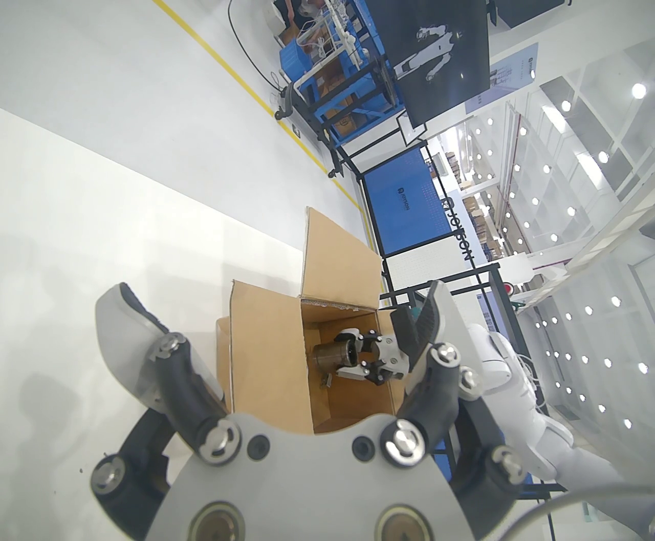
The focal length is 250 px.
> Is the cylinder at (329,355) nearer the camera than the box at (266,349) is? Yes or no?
no
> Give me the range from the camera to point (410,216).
approx. 3.34m
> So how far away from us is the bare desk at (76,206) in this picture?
approx. 0.26m
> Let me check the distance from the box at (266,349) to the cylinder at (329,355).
approx. 0.25m
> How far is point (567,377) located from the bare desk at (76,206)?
approx. 6.90m
